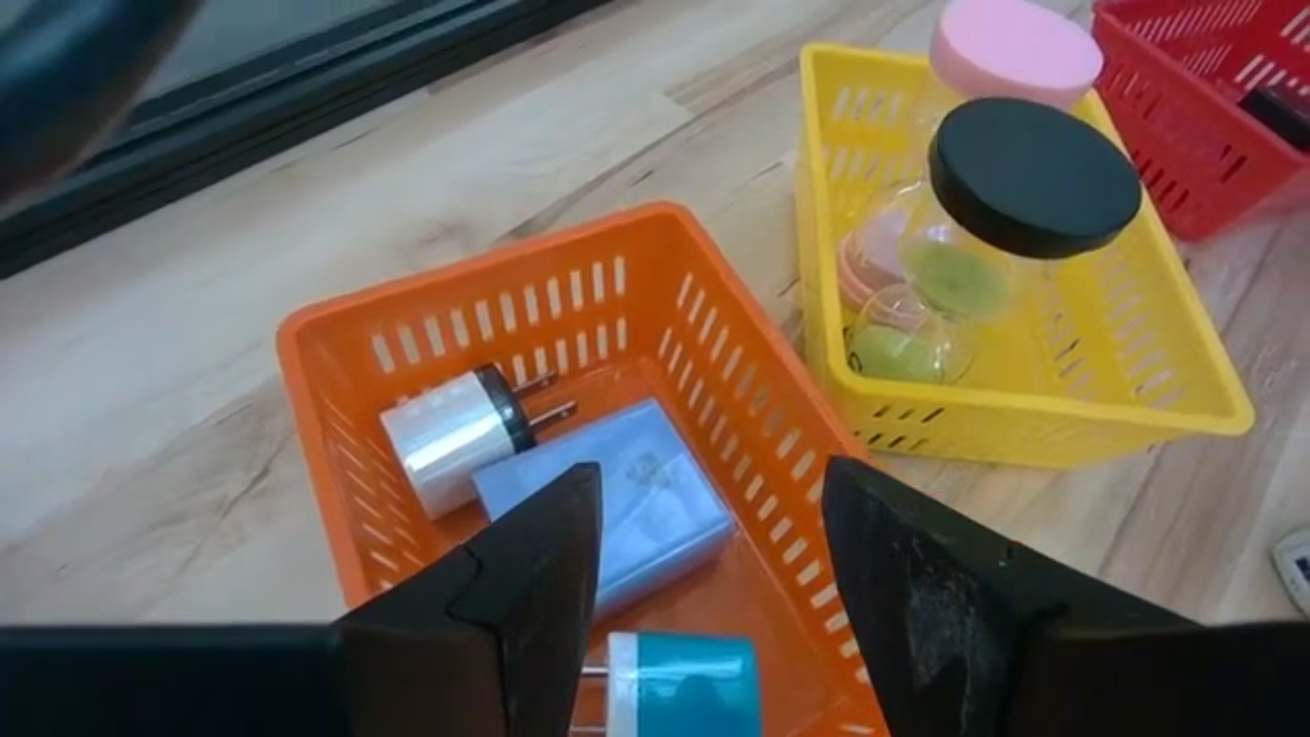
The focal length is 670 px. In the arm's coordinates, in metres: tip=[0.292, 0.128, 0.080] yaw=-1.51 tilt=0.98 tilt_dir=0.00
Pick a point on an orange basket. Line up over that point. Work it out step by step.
Orange basket: pixel (610, 304)
Where the gripper would land: (667, 634)
Gap right in the picture ≈ -0.021 m
Gap up in the picture ≈ 0.089 m
Picture right, in the arm's axes = (cos(yaw), sin(yaw)) = (cos(-1.51), sin(-1.51)) = (0.061, -0.998)
Picture up, in the arm's axes = (-sin(yaw), cos(yaw)) = (0.998, 0.061)
Move = gap right × picture right + gap up × picture up = -0.021 × (0.061, -0.998) + 0.089 × (0.998, 0.061) = (0.088, 0.026) m
Goal = tip + move = (0.292, 0.128) + (0.088, 0.026) = (0.380, 0.154) m
Length of the move = √(0.088² + 0.026²) = 0.092 m
Already lined up (within 0.02 m)? 0.092 ≥ 0.02, so no
